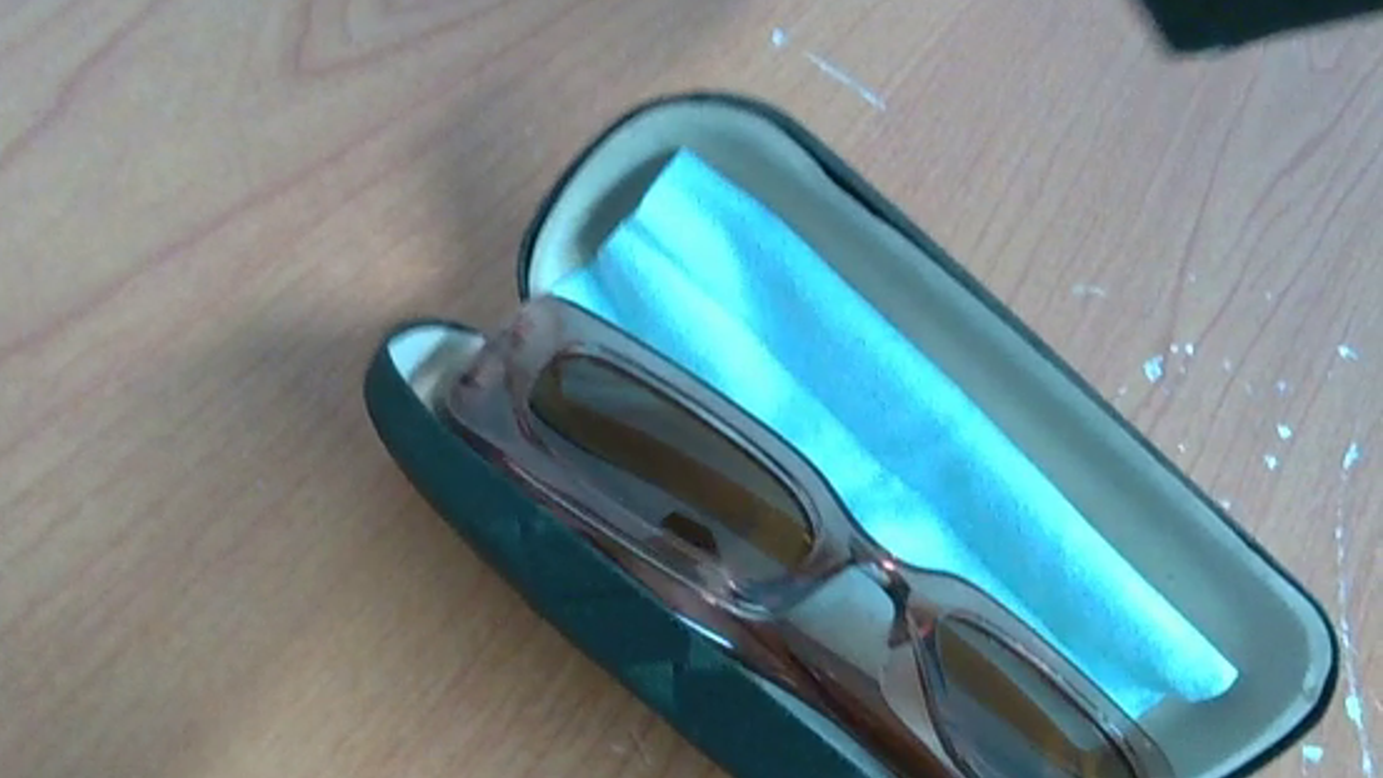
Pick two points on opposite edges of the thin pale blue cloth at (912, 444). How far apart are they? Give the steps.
True size ≈ 13.7 cm
Opposite edges: (623, 221), (1227, 687)
Size in pixels = sqrt((1227 - 623)^2 + (687 - 221)^2) = 763 px
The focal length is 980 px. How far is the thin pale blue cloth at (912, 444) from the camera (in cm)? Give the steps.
Depth = focal length * true size / size in pixels = 980 * 13.7 / 763 = 17.6 cm
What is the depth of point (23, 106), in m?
0.167
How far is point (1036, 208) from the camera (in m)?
0.249
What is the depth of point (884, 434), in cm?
16.8
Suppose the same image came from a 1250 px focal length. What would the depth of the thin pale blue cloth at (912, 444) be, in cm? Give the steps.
Depth = focal length * true size / size in pixels = 1250 * 13.7 / 763 = 22.4 cm
